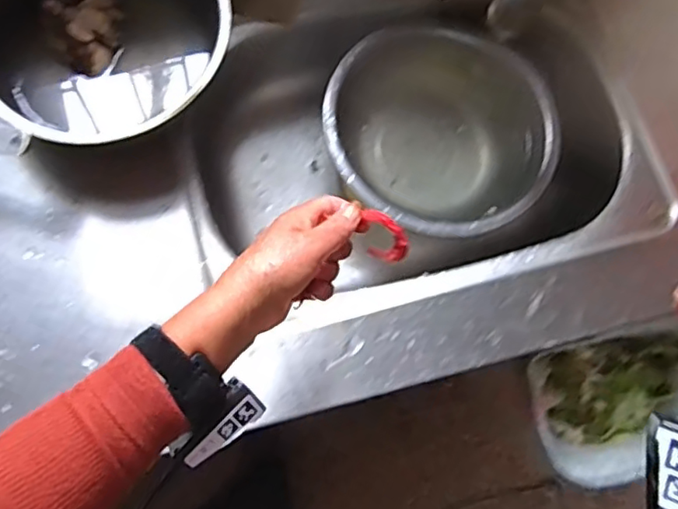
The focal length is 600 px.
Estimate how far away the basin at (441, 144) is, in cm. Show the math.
Edge pixels: (322, 128), (560, 129)
True size: about 28.6 cm
Size in the image = sqrt((560 - 322)^2 + (129 - 128)^2) = 238 px
Depth = focal length * true size / size in the image = 600 * 28.6 / 238 = 72.1 cm
